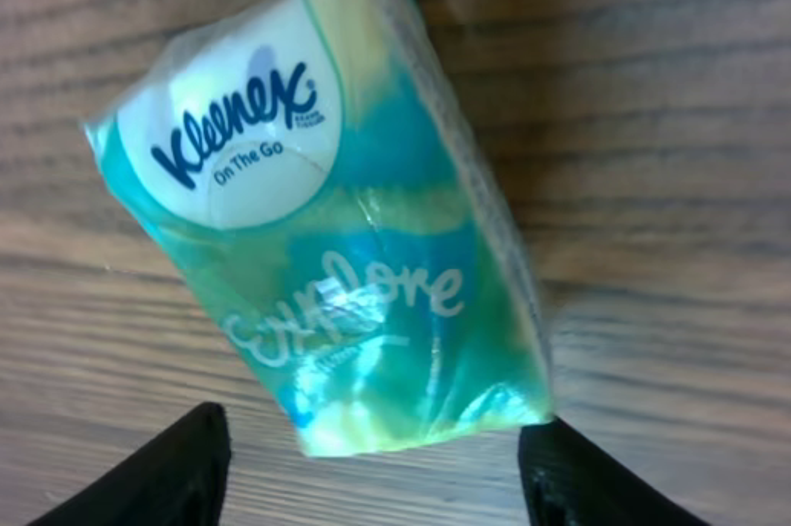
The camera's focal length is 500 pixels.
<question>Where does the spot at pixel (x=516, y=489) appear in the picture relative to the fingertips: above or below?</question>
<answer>below</answer>
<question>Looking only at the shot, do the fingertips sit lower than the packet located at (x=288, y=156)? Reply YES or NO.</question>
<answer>YES</answer>
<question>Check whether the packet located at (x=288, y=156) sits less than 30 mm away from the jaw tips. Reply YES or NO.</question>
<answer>NO</answer>
